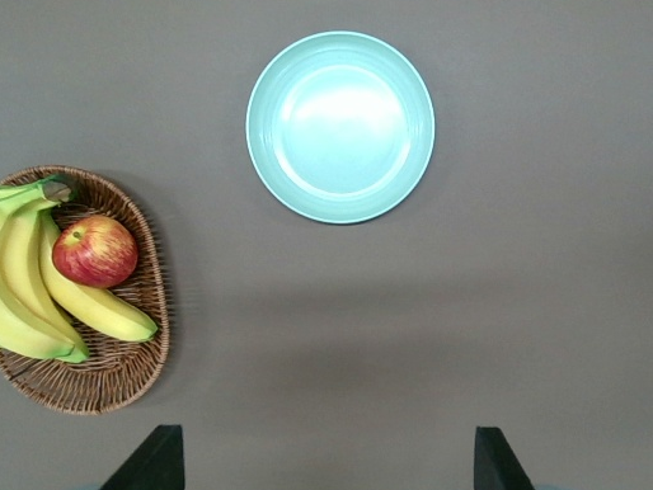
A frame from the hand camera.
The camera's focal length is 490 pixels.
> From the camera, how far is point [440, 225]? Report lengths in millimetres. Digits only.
548
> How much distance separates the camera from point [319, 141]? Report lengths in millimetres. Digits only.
537
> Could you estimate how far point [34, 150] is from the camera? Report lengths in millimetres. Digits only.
570
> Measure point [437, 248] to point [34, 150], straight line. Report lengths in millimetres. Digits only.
463
